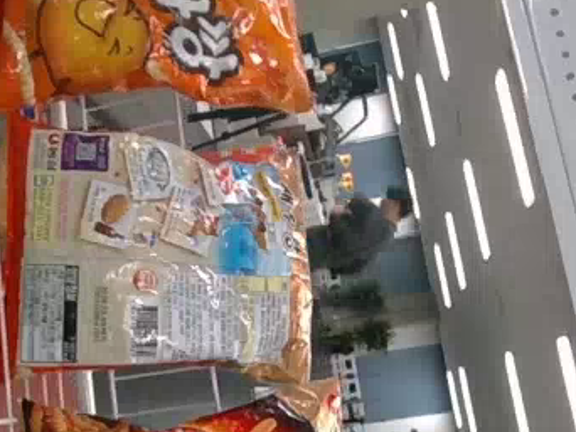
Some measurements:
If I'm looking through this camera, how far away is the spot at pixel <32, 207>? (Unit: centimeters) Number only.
39.2
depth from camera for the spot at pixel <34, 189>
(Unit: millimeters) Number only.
395
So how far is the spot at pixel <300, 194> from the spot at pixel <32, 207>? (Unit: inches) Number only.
7.5
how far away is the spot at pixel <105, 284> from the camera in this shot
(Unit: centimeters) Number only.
38.9
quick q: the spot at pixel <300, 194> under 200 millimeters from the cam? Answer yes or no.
No.
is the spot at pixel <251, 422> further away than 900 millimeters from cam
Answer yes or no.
No.
